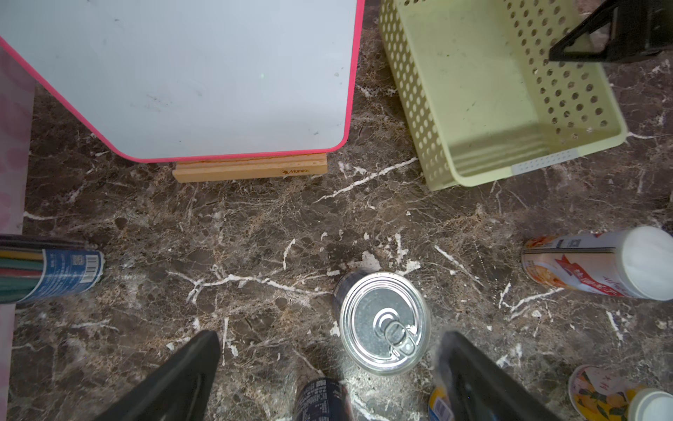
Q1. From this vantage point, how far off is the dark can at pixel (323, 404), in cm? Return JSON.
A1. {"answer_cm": 25.0}

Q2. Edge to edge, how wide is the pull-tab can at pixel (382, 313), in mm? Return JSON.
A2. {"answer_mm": 85}

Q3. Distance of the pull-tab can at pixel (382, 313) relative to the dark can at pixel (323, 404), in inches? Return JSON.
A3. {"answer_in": 4.7}

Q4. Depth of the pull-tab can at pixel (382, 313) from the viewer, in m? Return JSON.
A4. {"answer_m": 0.224}

